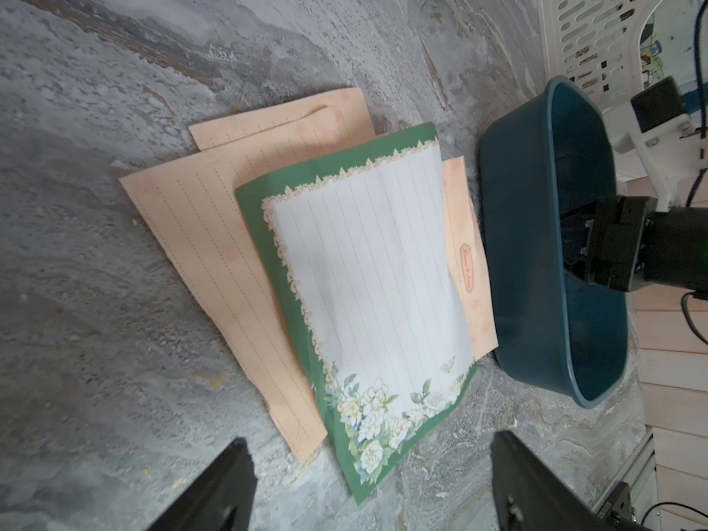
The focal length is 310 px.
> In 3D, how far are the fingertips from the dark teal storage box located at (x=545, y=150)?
about 0.216 metres
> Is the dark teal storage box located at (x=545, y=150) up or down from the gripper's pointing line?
up
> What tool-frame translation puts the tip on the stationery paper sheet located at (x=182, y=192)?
0.078 metres to the left, then 0.057 metres up, then 0.064 metres forward
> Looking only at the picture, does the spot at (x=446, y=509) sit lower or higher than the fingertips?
lower
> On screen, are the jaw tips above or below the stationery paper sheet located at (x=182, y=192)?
below
